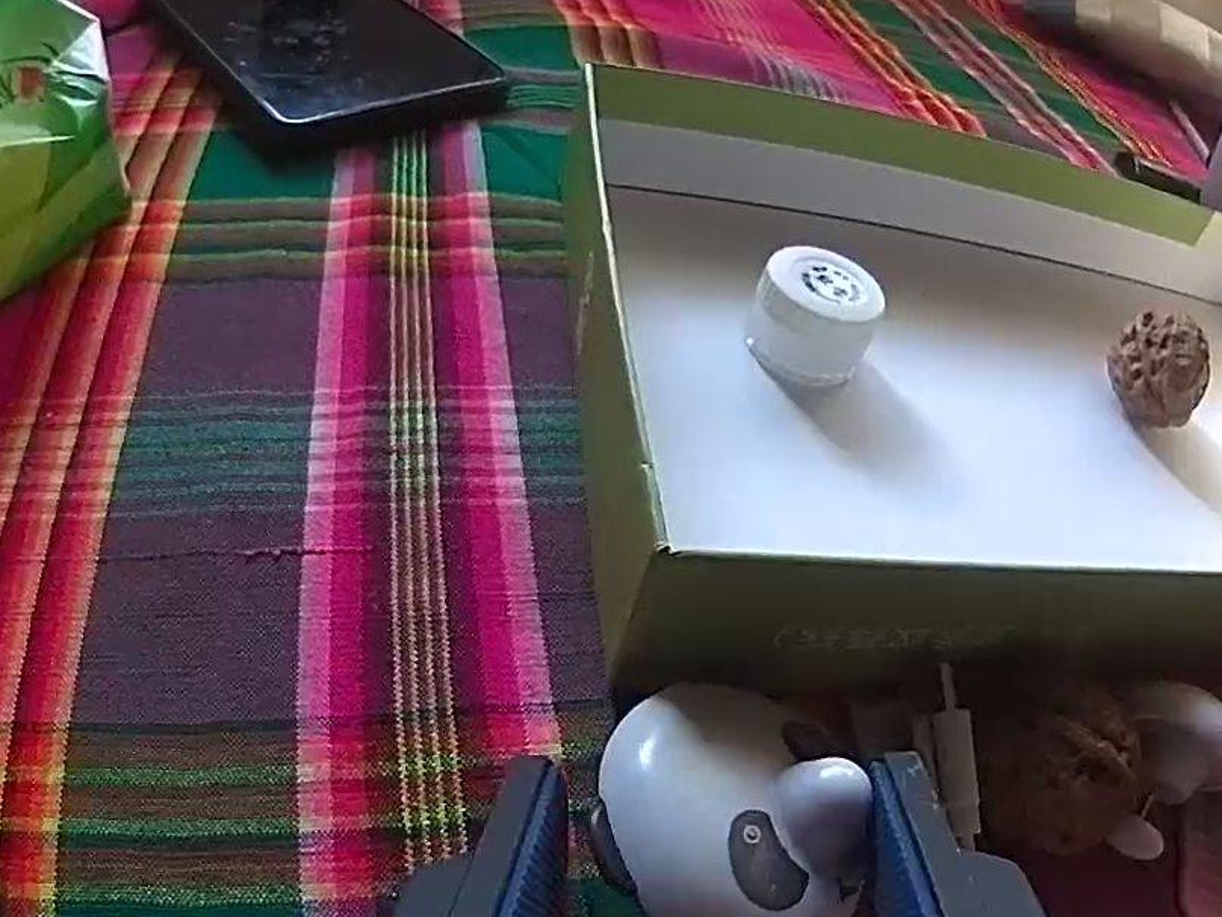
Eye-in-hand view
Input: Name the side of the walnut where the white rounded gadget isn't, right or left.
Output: Right
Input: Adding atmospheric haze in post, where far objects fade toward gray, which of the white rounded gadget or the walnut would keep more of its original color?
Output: The white rounded gadget
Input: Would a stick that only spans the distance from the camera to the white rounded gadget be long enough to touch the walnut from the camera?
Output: No
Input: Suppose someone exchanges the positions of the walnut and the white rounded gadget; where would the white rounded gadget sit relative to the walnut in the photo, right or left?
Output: Right
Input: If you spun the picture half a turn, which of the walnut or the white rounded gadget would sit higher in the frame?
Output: The white rounded gadget
